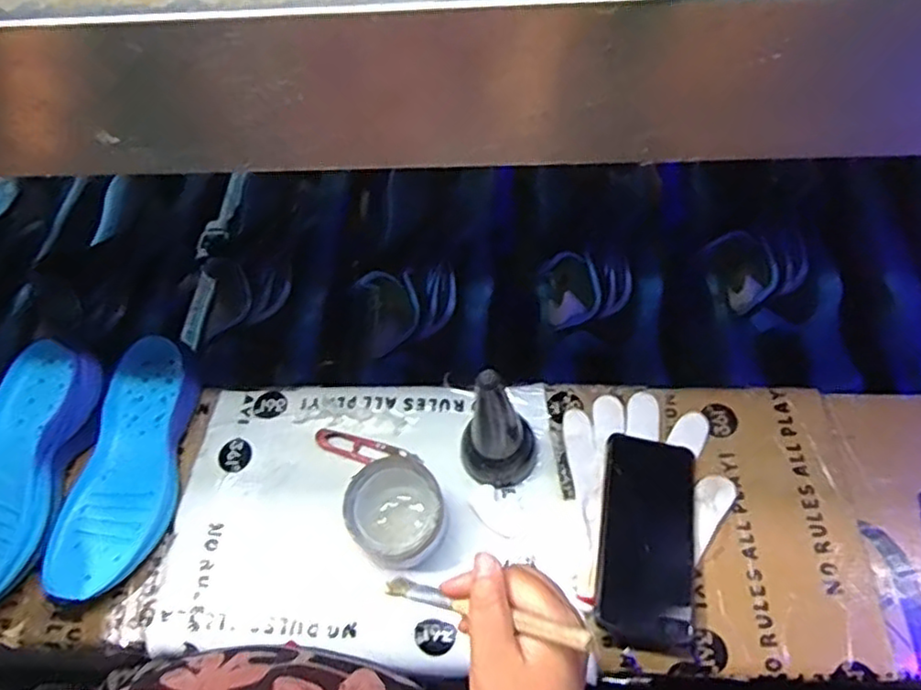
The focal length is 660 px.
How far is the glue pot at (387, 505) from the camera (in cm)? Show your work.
Edge pixels: (397, 454), (397, 570)
True span ≈ 10.0 cm
Span in pixels = 570 - 454 = 116 px
Distance = focal length · true span / span in pixels = 660 · 10.0 / 116 = 56.9 cm
